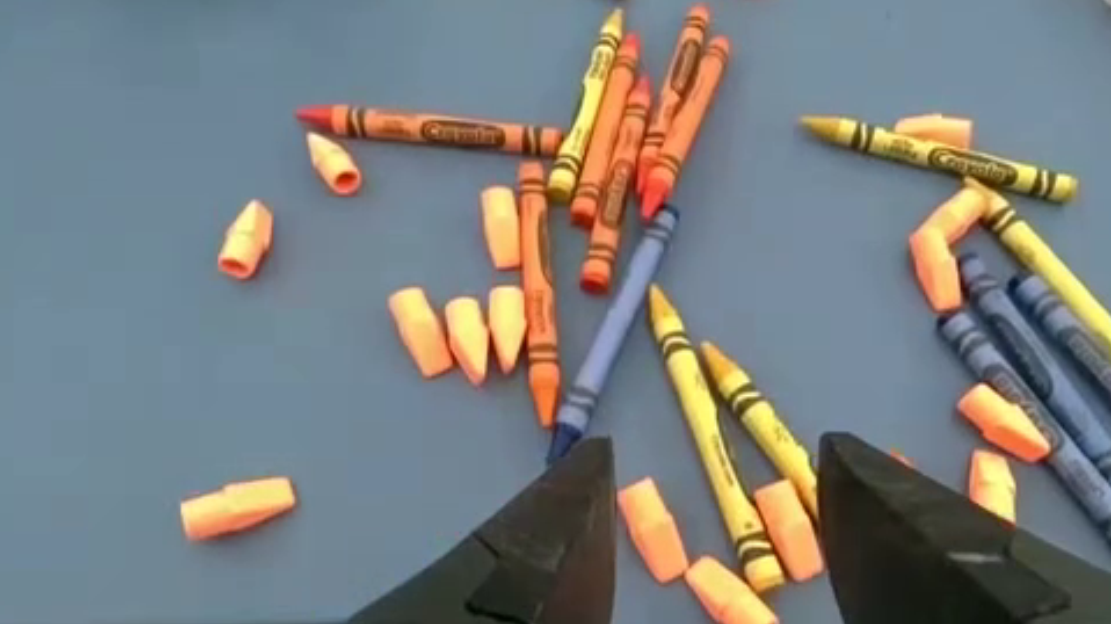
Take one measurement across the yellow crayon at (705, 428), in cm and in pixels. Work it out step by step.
Real size ≈ 9.1 cm
Edges: (650, 289), (769, 588)
Size in pixels = √((769 - 650)² + (588 - 289)²) = 322 px
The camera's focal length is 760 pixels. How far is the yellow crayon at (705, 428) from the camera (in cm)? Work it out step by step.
Depth = focal length × real size / size in pixels = 760 × 9.1 / 322 = 21.5 cm
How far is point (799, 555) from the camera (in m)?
0.19
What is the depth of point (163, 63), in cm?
27.7
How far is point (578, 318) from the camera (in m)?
0.23
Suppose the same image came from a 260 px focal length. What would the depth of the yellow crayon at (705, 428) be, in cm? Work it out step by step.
Depth = focal length × real size / size in pixels = 260 × 9.1 / 322 = 7.3 cm
